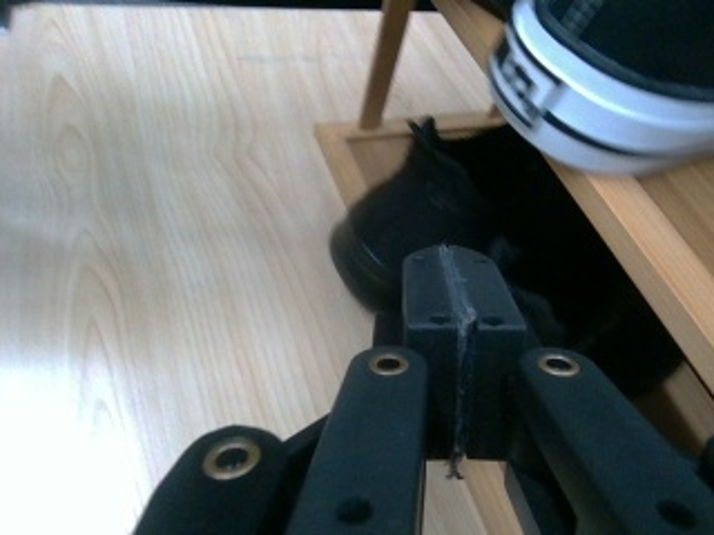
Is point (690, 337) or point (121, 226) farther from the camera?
point (121, 226)

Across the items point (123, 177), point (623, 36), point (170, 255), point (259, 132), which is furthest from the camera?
point (259, 132)

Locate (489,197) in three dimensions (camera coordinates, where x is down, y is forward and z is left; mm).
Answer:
(-36, 246, -69)

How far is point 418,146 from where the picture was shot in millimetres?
245

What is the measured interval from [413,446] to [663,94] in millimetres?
134

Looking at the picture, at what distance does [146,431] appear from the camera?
0.876 feet

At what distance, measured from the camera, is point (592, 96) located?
0.445 feet

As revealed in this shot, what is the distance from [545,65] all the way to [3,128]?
376 millimetres

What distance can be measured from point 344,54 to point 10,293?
0.352m

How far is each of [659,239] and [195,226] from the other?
28.6 cm

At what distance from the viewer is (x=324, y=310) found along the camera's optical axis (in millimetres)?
325

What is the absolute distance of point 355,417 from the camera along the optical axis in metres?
0.062

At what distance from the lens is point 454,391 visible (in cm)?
8.1

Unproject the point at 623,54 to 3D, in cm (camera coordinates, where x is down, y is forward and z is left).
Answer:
(-6.1, 13.3, -7.7)

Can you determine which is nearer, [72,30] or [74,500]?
[74,500]

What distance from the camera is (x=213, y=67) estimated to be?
0.437 metres

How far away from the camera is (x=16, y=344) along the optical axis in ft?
0.920

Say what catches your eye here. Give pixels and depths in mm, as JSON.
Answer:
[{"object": "dark shoes", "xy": [427, 224], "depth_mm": 266}]
